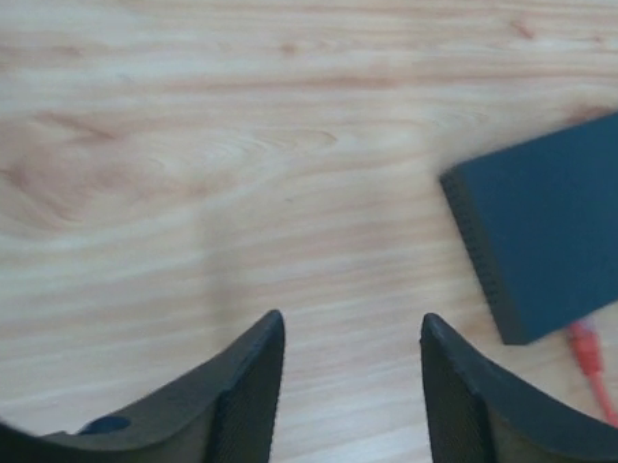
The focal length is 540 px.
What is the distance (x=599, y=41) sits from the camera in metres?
0.34

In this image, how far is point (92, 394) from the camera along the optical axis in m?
0.24

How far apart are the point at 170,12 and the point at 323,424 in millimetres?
218

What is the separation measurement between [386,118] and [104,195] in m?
0.15

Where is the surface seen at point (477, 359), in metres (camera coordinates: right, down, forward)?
(0.035, 0.027, 0.107)

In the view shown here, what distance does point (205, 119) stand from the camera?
0.890 ft

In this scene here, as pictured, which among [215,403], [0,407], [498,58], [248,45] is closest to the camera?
[215,403]

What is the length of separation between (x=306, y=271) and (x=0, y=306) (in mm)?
134

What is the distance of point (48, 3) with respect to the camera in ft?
0.87

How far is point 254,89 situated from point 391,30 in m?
0.09

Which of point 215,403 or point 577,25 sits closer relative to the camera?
point 215,403

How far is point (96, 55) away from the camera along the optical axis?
26.6cm

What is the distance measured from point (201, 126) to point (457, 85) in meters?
0.15

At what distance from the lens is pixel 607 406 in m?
0.28

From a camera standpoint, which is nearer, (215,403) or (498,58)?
(215,403)

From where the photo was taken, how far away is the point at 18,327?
23.6cm

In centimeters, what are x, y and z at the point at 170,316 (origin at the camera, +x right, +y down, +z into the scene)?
(-6.3, 3.9, 24.9)

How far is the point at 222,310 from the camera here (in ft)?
0.83

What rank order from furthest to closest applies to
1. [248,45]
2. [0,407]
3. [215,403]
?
[248,45], [0,407], [215,403]

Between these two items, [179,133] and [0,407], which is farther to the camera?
[179,133]

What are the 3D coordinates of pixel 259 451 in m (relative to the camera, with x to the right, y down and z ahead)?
(-0.010, 0.046, 0.109)

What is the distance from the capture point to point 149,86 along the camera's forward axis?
26.9 cm

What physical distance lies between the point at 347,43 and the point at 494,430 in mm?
260
